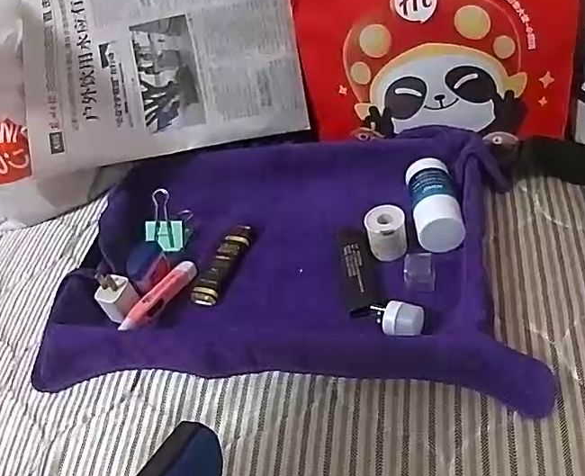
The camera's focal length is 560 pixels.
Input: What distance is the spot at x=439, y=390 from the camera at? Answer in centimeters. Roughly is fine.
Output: 33 cm
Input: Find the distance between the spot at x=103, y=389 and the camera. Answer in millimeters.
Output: 406 mm
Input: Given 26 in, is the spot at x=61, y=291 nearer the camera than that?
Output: yes
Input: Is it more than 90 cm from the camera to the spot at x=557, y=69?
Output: no
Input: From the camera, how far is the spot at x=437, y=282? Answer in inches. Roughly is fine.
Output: 15 in
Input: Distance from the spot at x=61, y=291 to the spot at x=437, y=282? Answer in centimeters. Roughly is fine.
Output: 31 cm
